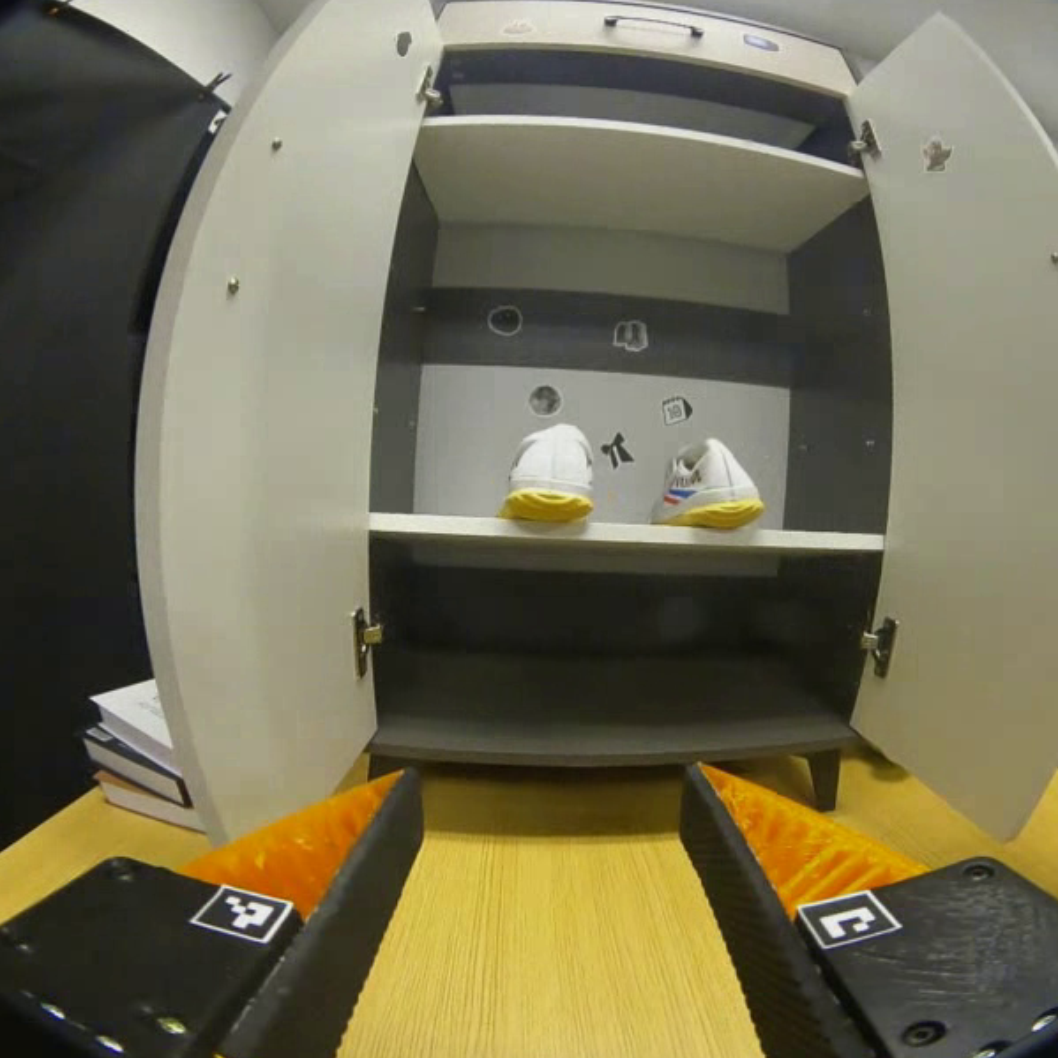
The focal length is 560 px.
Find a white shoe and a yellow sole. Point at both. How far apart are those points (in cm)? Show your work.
White shoe: pixel (709, 497), depth ≈ 42.4 cm
Yellow sole: pixel (544, 506), depth ≈ 39.9 cm
Gap across the image ≈ 12.5 cm
Depth gap = 42.4 − 39.9 = 2.5 cm
Total distance = √(gap across the image² + depth gap²) = √(12.5² + 2.5²) = 12.7 cm
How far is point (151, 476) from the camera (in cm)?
16.7
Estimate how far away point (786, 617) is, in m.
0.64
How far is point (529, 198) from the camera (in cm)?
55.4
